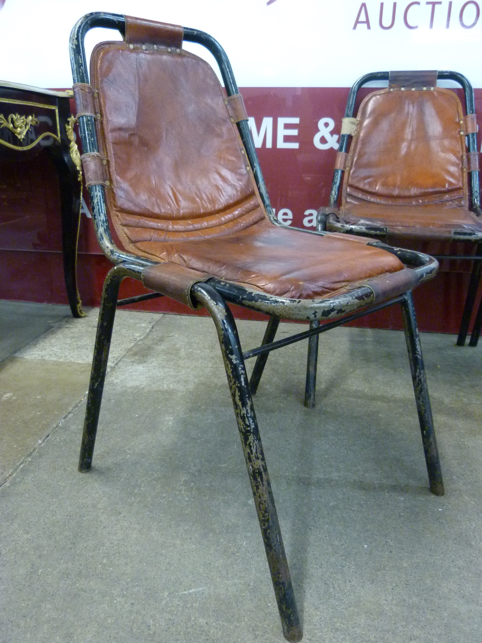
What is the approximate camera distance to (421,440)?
1.12 m

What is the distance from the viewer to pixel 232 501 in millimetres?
935

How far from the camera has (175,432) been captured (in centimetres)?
116

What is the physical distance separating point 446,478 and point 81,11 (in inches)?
71.7

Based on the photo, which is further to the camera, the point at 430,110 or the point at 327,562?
the point at 430,110

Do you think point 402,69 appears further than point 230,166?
Yes

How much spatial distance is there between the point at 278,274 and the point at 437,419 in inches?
31.3

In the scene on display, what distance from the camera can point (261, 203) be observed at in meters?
1.08

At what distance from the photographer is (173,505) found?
92 cm

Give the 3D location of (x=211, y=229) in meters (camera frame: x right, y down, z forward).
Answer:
(-0.06, -0.19, 1.00)

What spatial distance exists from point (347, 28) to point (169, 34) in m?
0.80

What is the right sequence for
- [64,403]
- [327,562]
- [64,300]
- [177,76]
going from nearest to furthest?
1. [327,562]
2. [177,76]
3. [64,403]
4. [64,300]

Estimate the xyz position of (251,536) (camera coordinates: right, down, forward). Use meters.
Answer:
(0.02, 0.38, 0.85)

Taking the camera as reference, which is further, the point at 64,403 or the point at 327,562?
the point at 64,403

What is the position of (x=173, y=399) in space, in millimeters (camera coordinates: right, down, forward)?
(-184, 213, 1304)

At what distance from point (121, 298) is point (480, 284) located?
1323 mm

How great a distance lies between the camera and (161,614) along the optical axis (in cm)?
71

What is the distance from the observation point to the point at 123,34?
0.93m

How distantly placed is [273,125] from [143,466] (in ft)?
3.92

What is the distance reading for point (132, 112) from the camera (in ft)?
3.03

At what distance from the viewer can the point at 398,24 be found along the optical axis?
1.48 meters

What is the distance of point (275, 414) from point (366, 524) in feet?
1.34

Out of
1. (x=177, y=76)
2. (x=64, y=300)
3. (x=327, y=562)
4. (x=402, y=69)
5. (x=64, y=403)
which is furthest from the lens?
(x=64, y=300)
